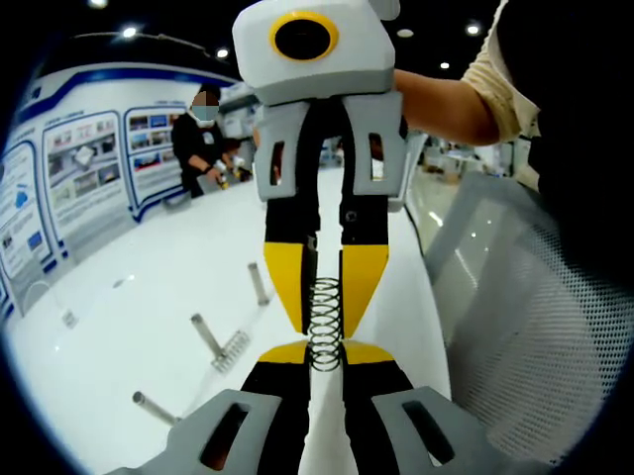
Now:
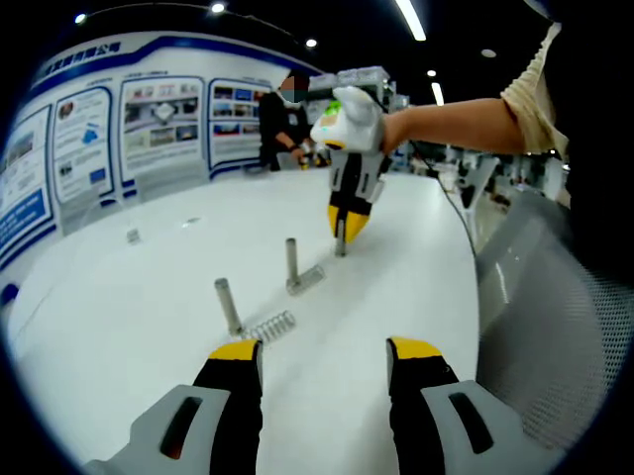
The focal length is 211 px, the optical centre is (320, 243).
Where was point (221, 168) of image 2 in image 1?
[147, 204]
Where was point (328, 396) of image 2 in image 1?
out of view
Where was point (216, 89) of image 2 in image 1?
[131, 120]
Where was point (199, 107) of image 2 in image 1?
[117, 143]
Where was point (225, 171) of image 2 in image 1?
[153, 206]
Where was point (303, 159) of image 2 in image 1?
[221, 178]
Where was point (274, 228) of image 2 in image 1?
[194, 276]
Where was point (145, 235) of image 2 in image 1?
[80, 312]
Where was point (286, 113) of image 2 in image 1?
[201, 132]
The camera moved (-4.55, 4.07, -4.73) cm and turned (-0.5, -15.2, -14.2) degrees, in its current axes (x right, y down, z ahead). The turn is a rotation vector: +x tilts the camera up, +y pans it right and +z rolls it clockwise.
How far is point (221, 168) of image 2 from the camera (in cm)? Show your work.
Same point in image 1: (147, 204)
Lens distortion: too large to triangulate
Estimated depth ≈ 209.6 cm
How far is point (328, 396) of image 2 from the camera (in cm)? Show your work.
Same point in image 1: out of view, so can't triangulate
Estimated depth ≈ 12.5 cm
